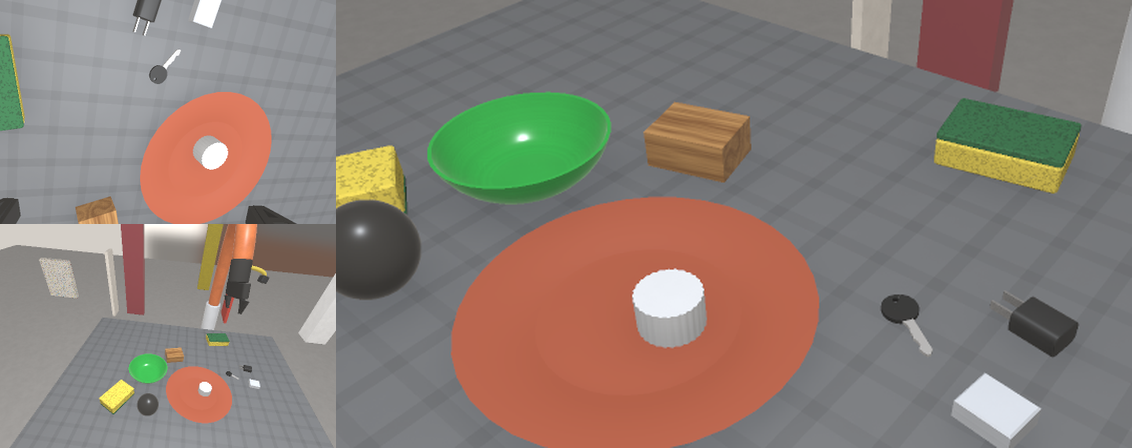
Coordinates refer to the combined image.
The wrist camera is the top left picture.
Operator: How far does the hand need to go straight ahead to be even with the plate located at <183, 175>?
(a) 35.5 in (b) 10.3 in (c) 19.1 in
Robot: (b) 10.3 in
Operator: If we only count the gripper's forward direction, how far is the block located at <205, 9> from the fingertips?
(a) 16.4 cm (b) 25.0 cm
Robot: (b) 25.0 cm
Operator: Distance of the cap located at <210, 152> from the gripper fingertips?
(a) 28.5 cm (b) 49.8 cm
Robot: (a) 28.5 cm
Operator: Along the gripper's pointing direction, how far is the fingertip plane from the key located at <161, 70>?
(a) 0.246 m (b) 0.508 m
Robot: (a) 0.246 m
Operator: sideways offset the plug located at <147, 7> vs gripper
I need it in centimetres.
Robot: Right: 1.2 cm
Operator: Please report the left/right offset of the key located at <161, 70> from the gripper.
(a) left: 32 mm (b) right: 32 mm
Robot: (b) right: 32 mm
